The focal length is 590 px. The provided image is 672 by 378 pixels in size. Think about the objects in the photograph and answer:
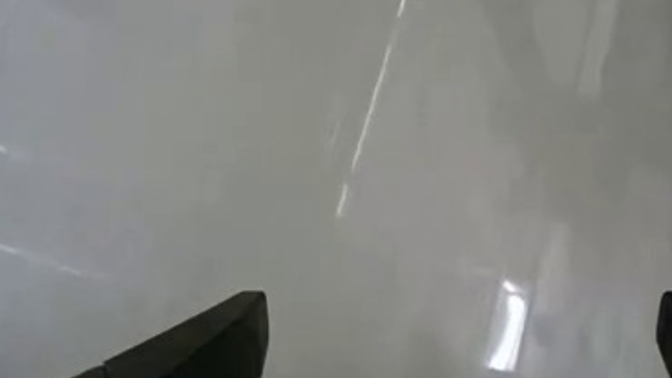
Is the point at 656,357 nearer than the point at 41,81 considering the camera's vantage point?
Yes

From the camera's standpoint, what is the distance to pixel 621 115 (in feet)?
0.93

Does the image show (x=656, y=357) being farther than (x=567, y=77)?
No

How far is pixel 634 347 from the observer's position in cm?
25.3

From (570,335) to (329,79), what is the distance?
17.2 cm

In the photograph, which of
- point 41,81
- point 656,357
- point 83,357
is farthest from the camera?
point 41,81

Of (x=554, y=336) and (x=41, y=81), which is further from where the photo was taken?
(x=41, y=81)

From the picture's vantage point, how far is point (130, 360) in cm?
8.0

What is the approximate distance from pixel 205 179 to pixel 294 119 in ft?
0.17

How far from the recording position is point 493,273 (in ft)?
0.89

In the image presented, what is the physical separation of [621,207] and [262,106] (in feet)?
0.61

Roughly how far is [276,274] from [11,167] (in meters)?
0.14

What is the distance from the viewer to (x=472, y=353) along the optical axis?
0.26m

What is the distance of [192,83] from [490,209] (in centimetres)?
16.3

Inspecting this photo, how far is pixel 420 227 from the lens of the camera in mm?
280

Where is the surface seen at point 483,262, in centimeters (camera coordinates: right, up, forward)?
(7.0, -3.4, 27.2)

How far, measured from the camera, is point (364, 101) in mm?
301

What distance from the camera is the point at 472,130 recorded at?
0.29 meters

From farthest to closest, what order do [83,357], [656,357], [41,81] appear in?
1. [41,81]
2. [83,357]
3. [656,357]

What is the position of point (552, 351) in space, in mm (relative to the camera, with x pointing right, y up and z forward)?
(99, -74, 257)

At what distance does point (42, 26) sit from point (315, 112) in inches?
5.98

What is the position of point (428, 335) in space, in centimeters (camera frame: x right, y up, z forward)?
(4.3, -6.7, 26.6)

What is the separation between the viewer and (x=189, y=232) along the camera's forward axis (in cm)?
29.2
